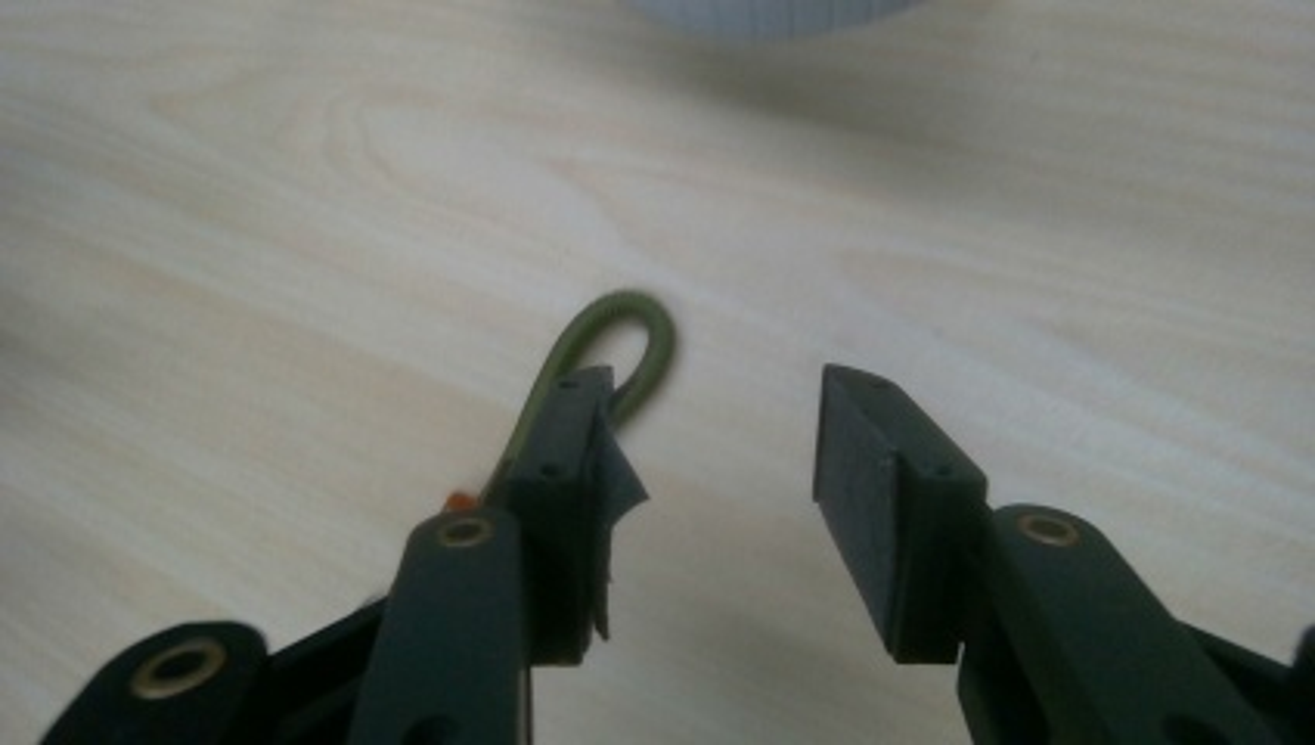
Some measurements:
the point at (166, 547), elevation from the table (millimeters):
0
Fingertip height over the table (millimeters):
55
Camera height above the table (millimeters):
165
